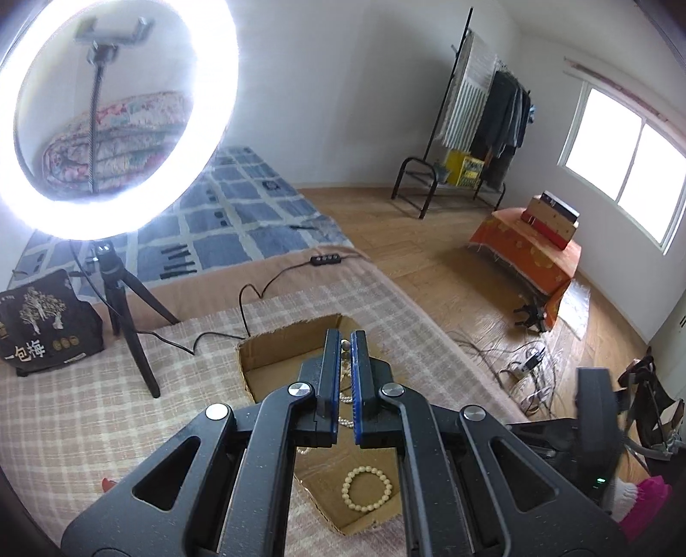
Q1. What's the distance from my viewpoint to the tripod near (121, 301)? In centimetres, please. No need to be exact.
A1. That's 22 centimetres.

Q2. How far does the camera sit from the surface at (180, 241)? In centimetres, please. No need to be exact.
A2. About 54 centimetres from the camera.

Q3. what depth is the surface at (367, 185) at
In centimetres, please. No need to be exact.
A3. Maybe 206 centimetres.

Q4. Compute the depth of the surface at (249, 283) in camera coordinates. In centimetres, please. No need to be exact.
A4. It's 46 centimetres away.

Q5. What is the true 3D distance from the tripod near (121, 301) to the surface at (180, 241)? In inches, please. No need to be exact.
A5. 14 inches or so.

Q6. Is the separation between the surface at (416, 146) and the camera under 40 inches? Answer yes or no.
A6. No

